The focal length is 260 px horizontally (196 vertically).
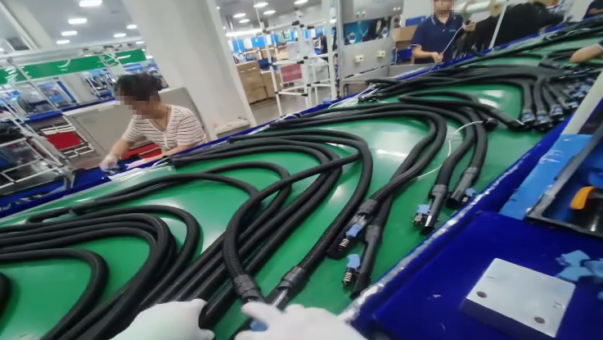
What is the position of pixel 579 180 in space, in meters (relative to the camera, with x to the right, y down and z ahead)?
(0.657, 0.041, 0.655)

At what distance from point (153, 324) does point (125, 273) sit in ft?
1.167

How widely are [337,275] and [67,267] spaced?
748 mm

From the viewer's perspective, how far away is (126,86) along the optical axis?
141.0 centimetres

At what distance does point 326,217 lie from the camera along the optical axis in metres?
0.713

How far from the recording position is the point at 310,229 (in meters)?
0.643

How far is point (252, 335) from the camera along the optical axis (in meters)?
0.259

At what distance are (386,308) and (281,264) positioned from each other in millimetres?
237

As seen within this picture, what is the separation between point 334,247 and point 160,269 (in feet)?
1.299

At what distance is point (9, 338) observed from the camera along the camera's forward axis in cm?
40.6

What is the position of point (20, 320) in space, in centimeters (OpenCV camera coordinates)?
(-63.5, 43.9, 45.8)

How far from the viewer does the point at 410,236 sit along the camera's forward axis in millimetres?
575

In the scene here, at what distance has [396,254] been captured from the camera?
1.700ft

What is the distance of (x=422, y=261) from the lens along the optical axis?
1.459 ft

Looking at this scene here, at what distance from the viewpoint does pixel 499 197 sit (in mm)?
698

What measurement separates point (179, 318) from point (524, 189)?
90.2 centimetres

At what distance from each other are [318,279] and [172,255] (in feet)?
1.211

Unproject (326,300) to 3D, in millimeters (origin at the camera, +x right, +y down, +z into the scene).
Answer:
(46, 312, 416)
